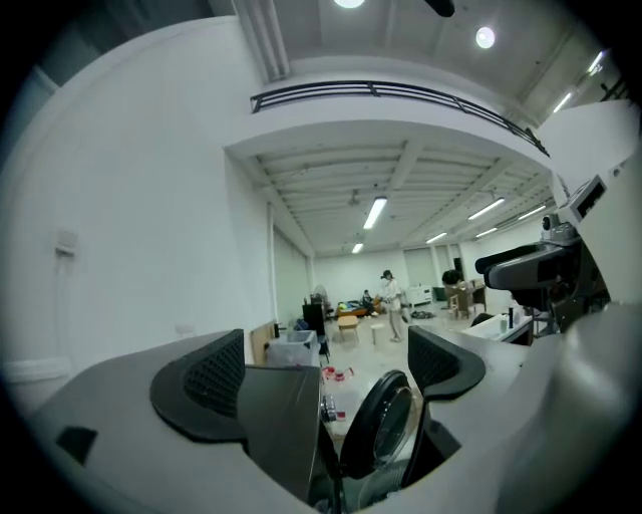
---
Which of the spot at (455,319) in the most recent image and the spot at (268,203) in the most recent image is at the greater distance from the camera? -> the spot at (455,319) in the most recent image
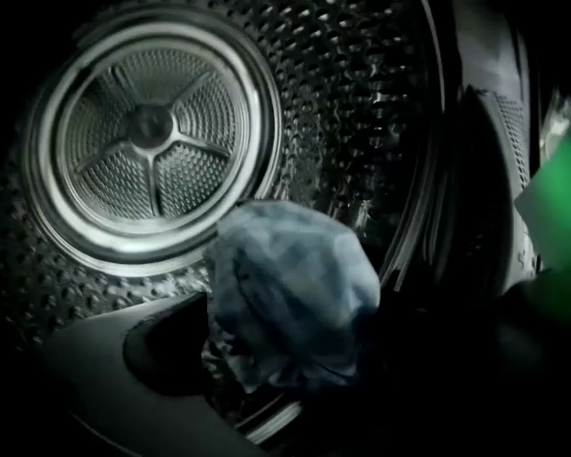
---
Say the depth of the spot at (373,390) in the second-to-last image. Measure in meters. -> 0.40 m
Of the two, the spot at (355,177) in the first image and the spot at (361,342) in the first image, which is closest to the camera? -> the spot at (355,177) in the first image
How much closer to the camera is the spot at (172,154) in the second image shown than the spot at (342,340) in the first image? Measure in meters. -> 3.37 m
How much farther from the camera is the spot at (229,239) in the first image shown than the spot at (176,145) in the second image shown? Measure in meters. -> 1.02 m
